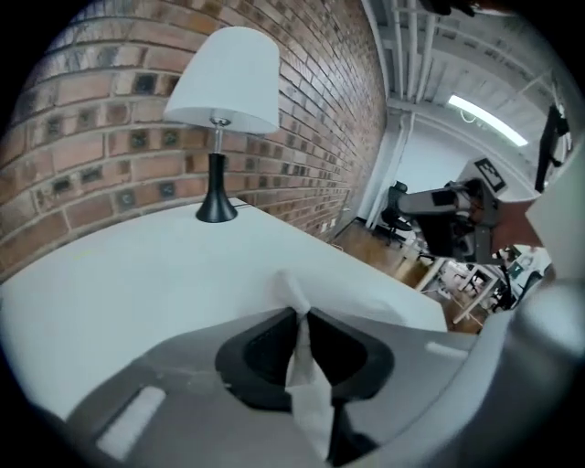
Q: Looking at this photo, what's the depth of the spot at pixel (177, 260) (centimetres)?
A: The spot at pixel (177, 260) sits about 16.0 centimetres away.
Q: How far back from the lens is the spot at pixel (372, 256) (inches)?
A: About 70.5 inches.
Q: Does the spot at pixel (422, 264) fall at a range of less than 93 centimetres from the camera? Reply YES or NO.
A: NO
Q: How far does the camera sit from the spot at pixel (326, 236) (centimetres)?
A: The camera is 156.5 centimetres from the spot at pixel (326, 236).
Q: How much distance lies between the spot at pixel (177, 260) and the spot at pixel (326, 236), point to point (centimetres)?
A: About 149.3 centimetres, straight-line.
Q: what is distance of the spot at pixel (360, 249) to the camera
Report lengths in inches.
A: 73.3 inches.
